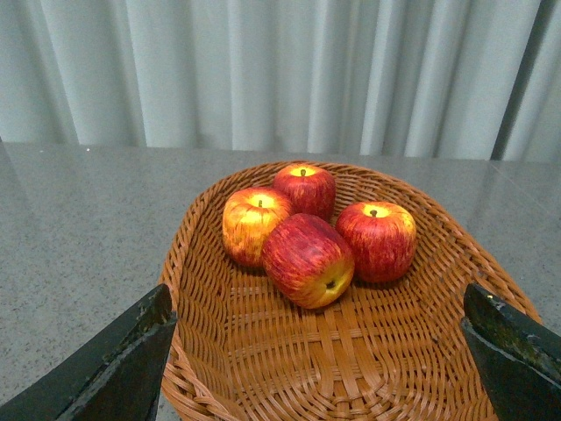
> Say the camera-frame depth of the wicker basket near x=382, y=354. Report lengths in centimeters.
25.1 cm.
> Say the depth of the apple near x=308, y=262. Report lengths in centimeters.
25.3 cm.
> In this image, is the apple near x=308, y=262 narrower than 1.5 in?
No.
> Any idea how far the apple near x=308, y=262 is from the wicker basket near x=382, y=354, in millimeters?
85 mm.
